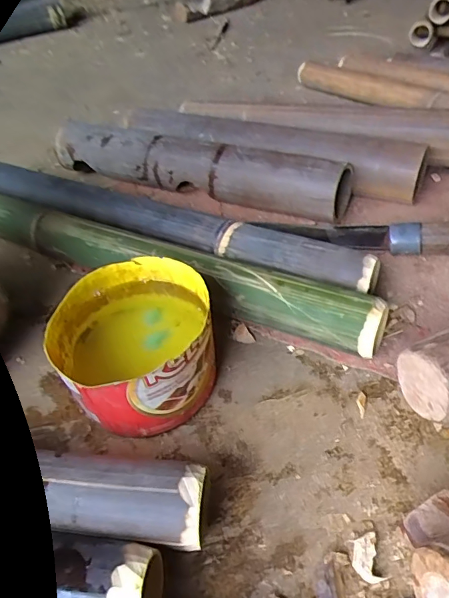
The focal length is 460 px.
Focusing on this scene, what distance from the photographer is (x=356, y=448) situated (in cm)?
42.3

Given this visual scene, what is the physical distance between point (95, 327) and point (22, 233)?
242 millimetres

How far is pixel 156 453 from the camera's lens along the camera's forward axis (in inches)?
17.07

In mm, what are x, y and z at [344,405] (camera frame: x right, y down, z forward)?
(118, 105, 456)

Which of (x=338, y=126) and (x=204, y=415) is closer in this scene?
(x=204, y=415)

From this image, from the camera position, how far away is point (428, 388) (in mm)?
411

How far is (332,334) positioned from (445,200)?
1.089 feet

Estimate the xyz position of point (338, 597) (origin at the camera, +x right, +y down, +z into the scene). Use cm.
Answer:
(8.2, 21.6, 33.4)

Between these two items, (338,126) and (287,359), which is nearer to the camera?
(287,359)

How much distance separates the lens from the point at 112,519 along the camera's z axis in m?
0.346

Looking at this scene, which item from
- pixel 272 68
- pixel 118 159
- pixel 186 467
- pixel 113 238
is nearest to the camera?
pixel 186 467

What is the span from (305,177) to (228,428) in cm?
34.6

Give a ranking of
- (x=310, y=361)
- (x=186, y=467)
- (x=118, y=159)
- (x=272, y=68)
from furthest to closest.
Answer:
1. (x=272, y=68)
2. (x=118, y=159)
3. (x=310, y=361)
4. (x=186, y=467)

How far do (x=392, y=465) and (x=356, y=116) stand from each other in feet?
1.720

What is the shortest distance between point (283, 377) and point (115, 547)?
228mm

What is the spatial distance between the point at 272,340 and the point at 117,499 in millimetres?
242

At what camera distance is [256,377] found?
48.7 centimetres

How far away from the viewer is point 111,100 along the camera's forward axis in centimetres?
119.1

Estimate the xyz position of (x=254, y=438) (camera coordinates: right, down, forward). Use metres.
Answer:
(0.028, 0.133, 0.438)

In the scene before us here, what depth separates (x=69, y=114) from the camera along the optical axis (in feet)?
3.632

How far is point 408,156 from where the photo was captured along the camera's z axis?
617 millimetres

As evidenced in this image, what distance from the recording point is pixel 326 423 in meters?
0.444

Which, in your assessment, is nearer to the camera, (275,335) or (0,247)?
(275,335)
